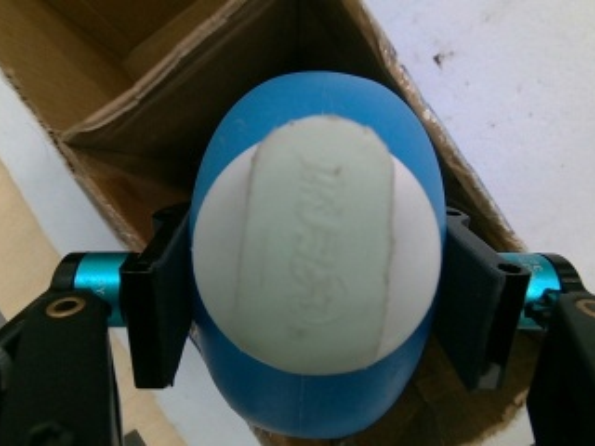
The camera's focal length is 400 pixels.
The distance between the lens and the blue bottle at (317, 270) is 68 millimeters.
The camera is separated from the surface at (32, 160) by 287 millimeters.
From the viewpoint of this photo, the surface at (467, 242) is 86 millimeters away.
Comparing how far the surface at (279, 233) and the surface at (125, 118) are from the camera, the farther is the surface at (125, 118).
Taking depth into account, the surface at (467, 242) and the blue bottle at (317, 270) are 37 millimeters apart.
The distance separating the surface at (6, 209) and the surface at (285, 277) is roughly 320 millimeters.
